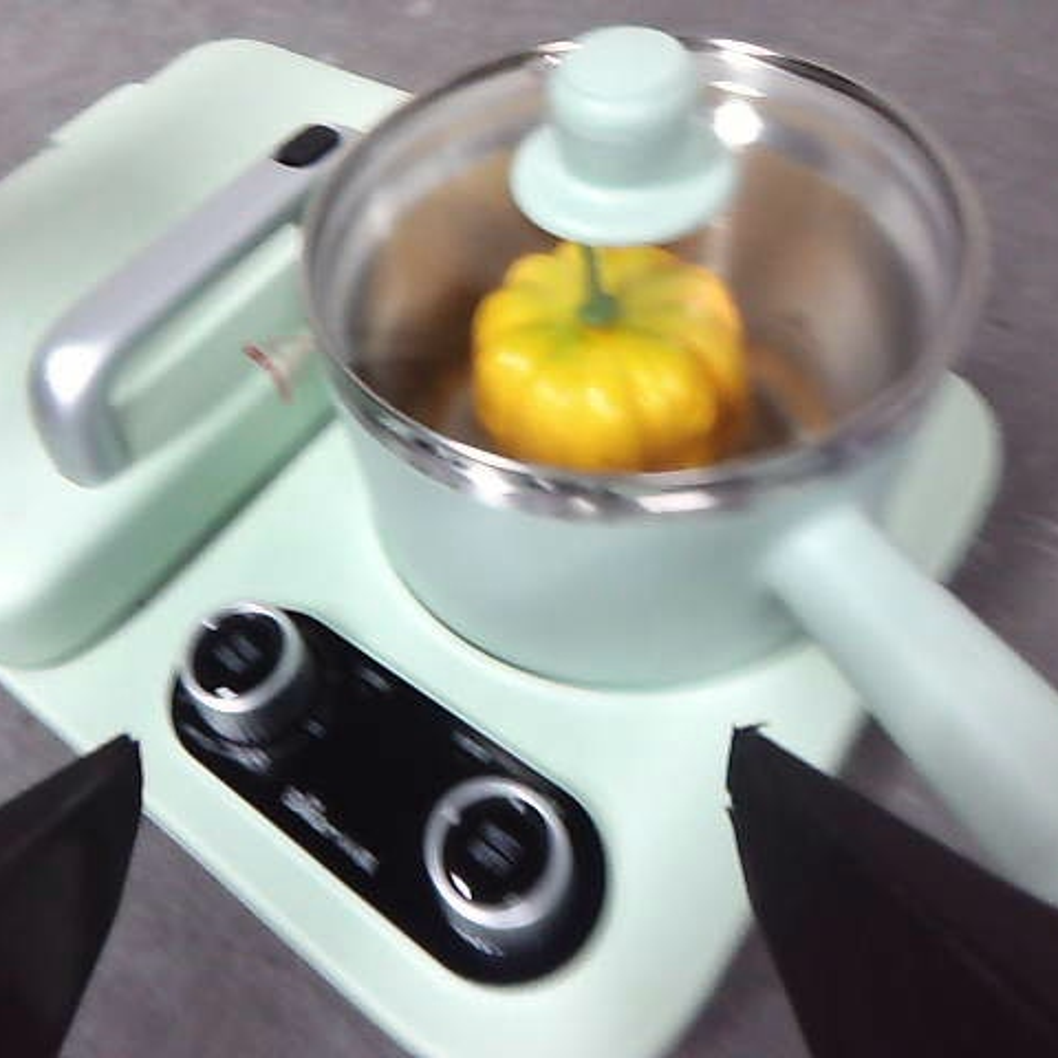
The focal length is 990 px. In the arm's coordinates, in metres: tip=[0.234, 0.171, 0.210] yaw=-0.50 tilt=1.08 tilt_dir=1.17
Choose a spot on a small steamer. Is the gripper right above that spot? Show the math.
Small steamer: pixel (635, 530)
Where the gripper would land: (530, 1032)
Error right in the picture ≈ 0.033 m
Error up in the picture ≈ 0.075 m
Picture right, in the arm's axes = (cos(yaw), sin(yaw)) = (cos(-0.50), sin(-0.50)) = (0.878, -0.479)
Picture up, in the arm's axes = (-sin(yaw), cos(yaw)) = (0.479, 0.878)
Move = error right × picture right + error up × picture up = 0.033 × (0.878, -0.479) + 0.075 × (0.479, 0.878) = (0.065, 0.050) m
Goal = tip + move = (0.234, 0.171) + (0.065, 0.050) = (0.299, 0.221) m
Distance to move = √(0.065² + 0.050²) = 0.082 m
Lined up (within 0.02 m)? 0.082 ≥ 0.02, so no
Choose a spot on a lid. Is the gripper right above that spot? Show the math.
Lid: pixel (635, 166)
Where the gripper would land: (530, 1032)
Error right in the picture ≈ 0.041 m
Error up in the picture ≈ 0.136 m
Picture right, in the arm's axes = (cos(yaw), sin(yaw)) = (cos(-0.50), sin(-0.50)) = (0.878, -0.479)
Picture up, in the arm's axes = (-sin(yaw), cos(yaw)) = (0.479, 0.878)
Move = error right × picture right + error up × picture up = 0.041 × (0.878, -0.479) + 0.136 × (0.479, 0.878) = (0.101, 0.100) m
Goal = tip + move = (0.234, 0.171) + (0.101, 0.100) = (0.335, 0.271) m
Distance to move = √(0.101² + 0.100²) = 0.142 m
Lined up (within 0.02 m)? 0.142 ≥ 0.02, so no
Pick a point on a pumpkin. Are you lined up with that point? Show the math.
Pumpkin: pixel (609, 360)
Where the gripper would land: (530, 1032)
Error right in the picture ≈ 0.035 m
Error up in the picture ≈ 0.153 m
Picture right, in the arm's axes = (cos(yaw), sin(yaw)) = (cos(-0.50), sin(-0.50)) = (0.878, -0.479)
Picture up, in the arm's axes = (-sin(yaw), cos(yaw)) = (0.479, 0.878)
Move = error right × picture right + error up × picture up = 0.035 × (0.878, -0.479) + 0.153 × (0.479, 0.878) = (0.104, 0.118) m
Goal = tip + move = (0.234, 0.171) + (0.104, 0.118) = (0.338, 0.289) m
Distance to move = √(0.104² + 0.118²) = 0.157 m
Lined up (within 0.02 m)? 0.157 ≥ 0.02, so no
